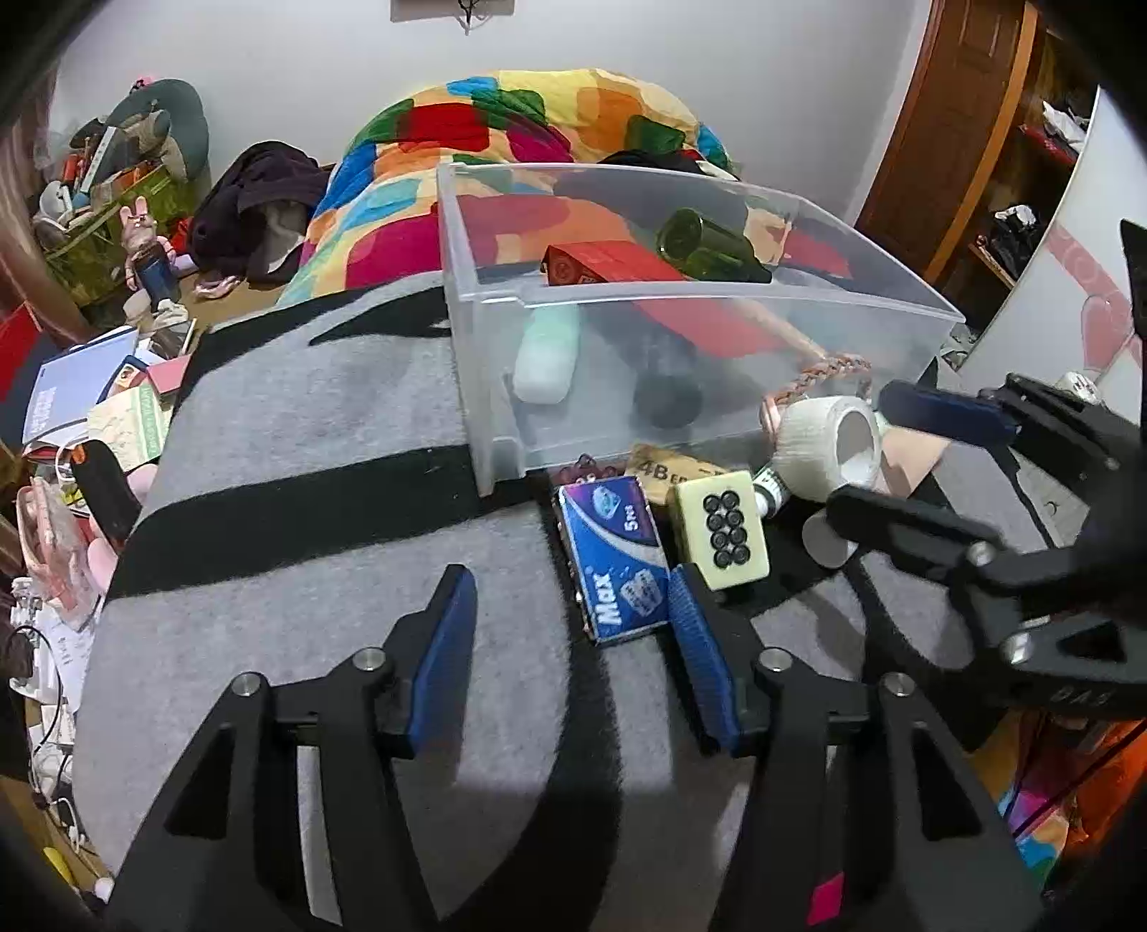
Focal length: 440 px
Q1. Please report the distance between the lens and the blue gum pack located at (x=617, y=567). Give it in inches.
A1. Roughly 5 inches.

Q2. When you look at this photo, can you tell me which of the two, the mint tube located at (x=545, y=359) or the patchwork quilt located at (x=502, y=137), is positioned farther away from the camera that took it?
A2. It would be the patchwork quilt.

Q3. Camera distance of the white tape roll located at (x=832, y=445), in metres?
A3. About 0.13 metres from the camera.

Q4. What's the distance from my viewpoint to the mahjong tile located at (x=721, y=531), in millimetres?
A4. It's roughly 124 millimetres from the lens.

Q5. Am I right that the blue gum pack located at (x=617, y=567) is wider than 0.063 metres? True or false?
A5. False

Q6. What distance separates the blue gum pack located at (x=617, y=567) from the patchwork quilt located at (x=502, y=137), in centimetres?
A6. My estimate is 77 centimetres.

